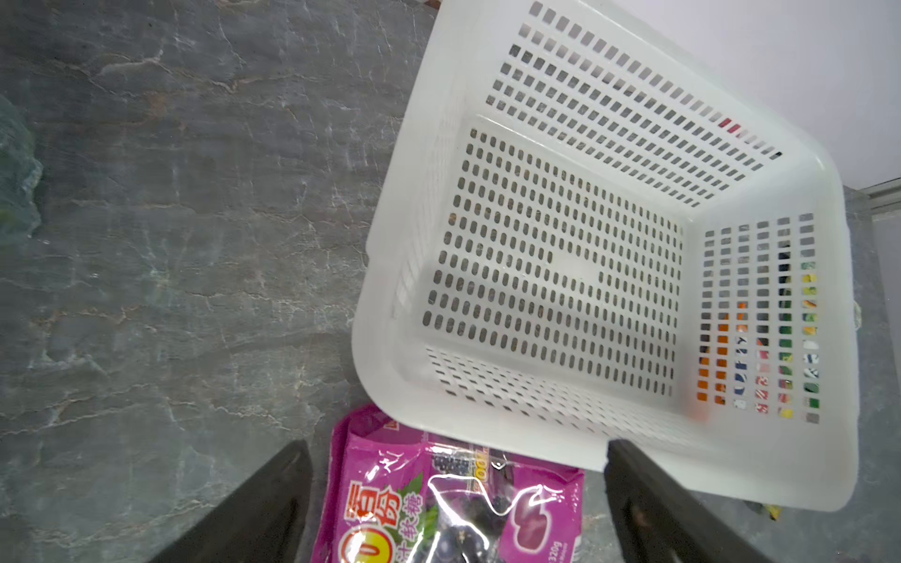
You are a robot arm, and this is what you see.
The gripper should back off from the white basket at (608,214); which way should it move sideways?
left

Tell me if the gripper is on the right or left side of the purple bag at (427,497) as shown in the photo.
right

In screen terms, is the purple bag at (427,497) up or down from the white basket at (608,214)?
down

Toward the purple bag at (427,497): does the white basket at (608,214) go closer to the camera or farther from the camera?
closer

